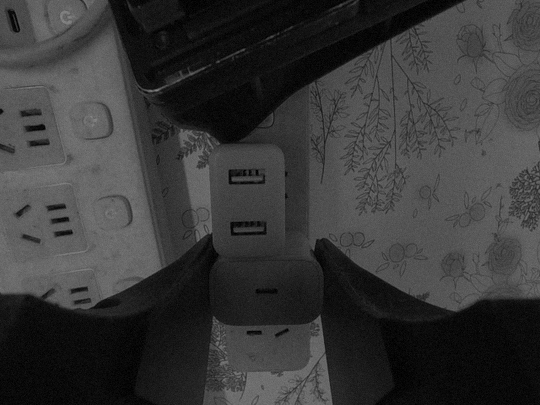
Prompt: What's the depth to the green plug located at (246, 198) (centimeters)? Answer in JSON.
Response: {"answer_cm": 11.5}

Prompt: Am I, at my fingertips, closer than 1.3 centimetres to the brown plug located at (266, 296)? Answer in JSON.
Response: {"answer": false}

